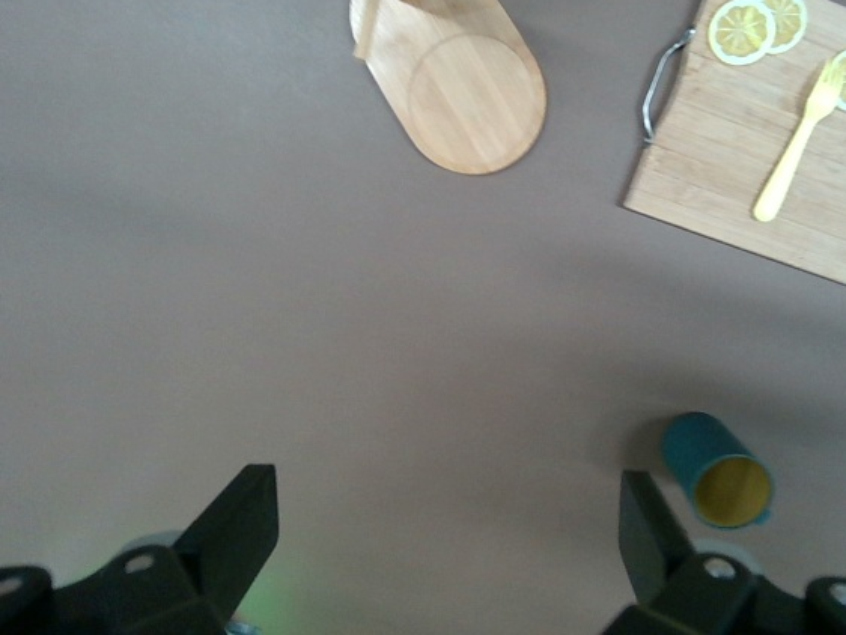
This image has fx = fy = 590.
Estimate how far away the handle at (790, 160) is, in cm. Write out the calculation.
Physical size ≈ 10.4 cm
Edge pixels: (761, 220), (810, 120)
Size in pixels = √((810 - 761)² + (220 - 120)²) = 111 px
Depth = focal length · physical size / size in pixels = 590 · 10.4 / 111 = 55.3 cm
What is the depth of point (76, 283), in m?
0.582
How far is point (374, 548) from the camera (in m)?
0.664
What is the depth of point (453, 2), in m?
0.532
